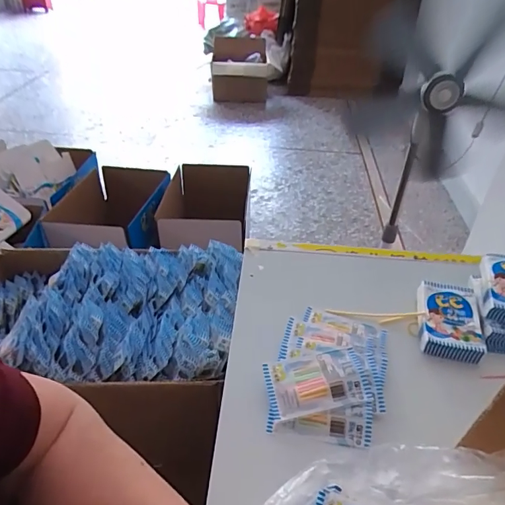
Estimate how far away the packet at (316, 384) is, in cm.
45.6
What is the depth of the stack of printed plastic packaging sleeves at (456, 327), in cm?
54.8
